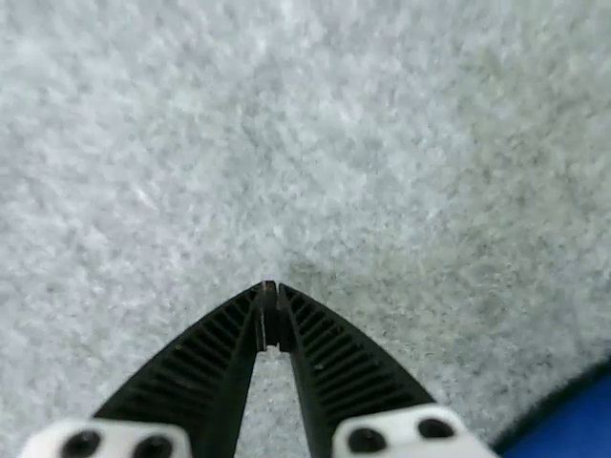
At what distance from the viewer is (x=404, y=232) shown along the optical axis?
0.128 metres

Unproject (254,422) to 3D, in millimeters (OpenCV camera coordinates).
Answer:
(-14, 68, 149)

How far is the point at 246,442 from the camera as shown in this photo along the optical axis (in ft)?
0.498

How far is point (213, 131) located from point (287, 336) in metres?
0.058

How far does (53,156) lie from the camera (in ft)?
0.392

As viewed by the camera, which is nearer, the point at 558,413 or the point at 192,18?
the point at 192,18

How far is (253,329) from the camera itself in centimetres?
11.2

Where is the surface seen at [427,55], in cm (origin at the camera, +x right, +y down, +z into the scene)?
(3.4, -4.4, 11.3)

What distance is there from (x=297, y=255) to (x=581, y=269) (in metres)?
0.087

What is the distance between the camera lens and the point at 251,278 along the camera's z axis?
0.132 meters

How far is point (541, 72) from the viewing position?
11.5 cm

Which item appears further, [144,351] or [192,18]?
[144,351]

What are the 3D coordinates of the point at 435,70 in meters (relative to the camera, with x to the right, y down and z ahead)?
(0.037, -0.040, 0.114)

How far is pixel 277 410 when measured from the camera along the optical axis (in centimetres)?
14.8

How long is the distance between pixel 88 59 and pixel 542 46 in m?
0.117

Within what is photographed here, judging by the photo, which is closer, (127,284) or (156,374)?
(156,374)

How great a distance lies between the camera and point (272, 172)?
122 mm

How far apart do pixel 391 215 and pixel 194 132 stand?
61mm

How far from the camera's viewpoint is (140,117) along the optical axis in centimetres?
11.7

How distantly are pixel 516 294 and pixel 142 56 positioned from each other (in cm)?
12.8

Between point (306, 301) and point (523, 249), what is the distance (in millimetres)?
69
